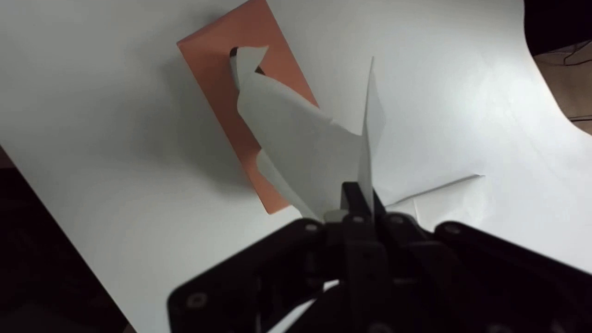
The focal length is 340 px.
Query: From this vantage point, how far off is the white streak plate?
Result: I don't see any white streak plate in this image.
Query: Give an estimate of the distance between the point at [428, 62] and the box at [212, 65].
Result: Roughly 31.4 cm
